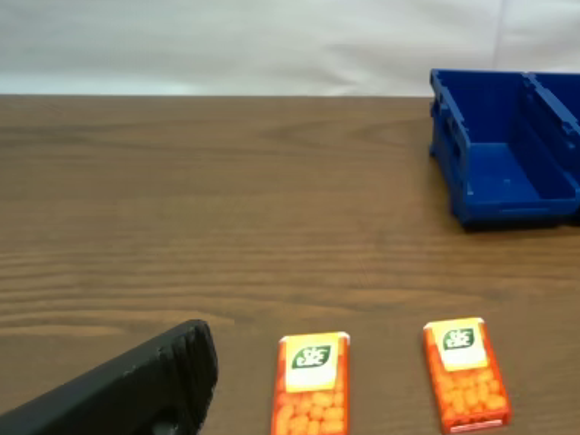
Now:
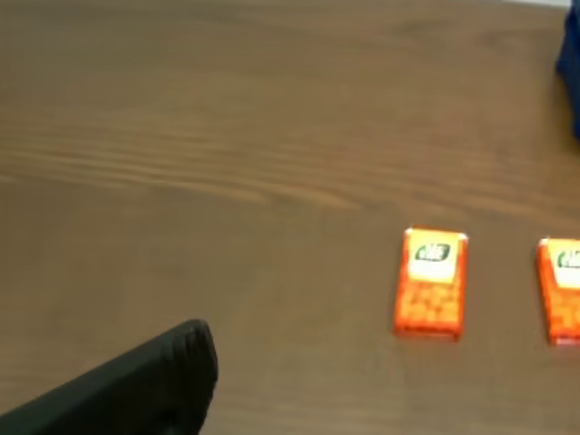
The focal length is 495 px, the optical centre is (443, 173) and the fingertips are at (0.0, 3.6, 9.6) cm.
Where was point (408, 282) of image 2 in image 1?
[286, 395]
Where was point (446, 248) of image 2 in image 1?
[326, 350]
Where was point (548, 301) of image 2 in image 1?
[438, 388]
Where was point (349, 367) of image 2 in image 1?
out of view
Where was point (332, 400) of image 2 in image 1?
out of view
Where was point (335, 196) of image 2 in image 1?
[203, 314]
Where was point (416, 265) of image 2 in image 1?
[293, 374]
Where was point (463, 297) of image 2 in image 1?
[347, 400]
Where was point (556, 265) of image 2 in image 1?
[442, 348]
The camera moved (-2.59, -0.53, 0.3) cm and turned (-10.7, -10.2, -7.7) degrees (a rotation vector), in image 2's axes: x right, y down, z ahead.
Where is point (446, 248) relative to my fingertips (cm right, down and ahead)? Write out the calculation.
Same point in image 1: (326, 350)
Lens distortion: small
Without the rotation = (326, 350) rotated by (10.7, 10.2, 7.7) degrees = (404, 238)
Parallax in x = 404 - 446 = -42 px
Pixels from centre = 404 - 443 = -39 px
Depth = (focal length × move right - pixels from centre × move ahead) / parallax = (495 × (-2.59) - (-39) × 0.3) / (-42) = (-1282.05 - (-11.7)) / (-42) = -1270.35 / (-42) = 30.2 cm
Right of the camera = (x - centre x) × depth / focal length = (446 - 443) × 30.2 / 495 = 0.2 cm
Down from the camera = (y - centre y) × depth / focal length = (248 - 173) × 30.2 / 495 = 4.6 cm
Offset = (right, down, depth) - fingertips = (0.2, 4.6, 30.2) - (0.0, 3.6, 9.6) = (0.2, 1.0, 20.6) cm
Between the fingers? no
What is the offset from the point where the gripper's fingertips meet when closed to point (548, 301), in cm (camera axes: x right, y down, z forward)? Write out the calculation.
Same point in image 1: (438, 388)
Lens distortion: small
Without the rotation = (438, 388) rotated by (10.7, 10.2, 7.7) degrees = (503, 290)
Parallax in x = 503 - 548 = -45 px
Pixels from centre = 503 - 443 = 60 px
Depth = (focal length × move right - pixels from centre × move ahead) / parallax = (495 × (-2.59) - 60 × 0.3) / (-45) = (-1282.05 - 18) / (-45) = -1300.05 / (-45) = 28.9 cm
Right of the camera = (x - centre x) × depth / focal length = (548 - 443) × 28.9 / 495 = 6.1 cm
Down from the camera = (y - centre y) × depth / focal length = (301 - 173) × 28.9 / 495 = 7.5 cm
Offset = (right, down, depth) - fingertips = (6.1, 7.5, 28.9) - (0.0, 3.6, 9.6) = (6.1, 3.9, 19.3) cm
Between the fingers? no
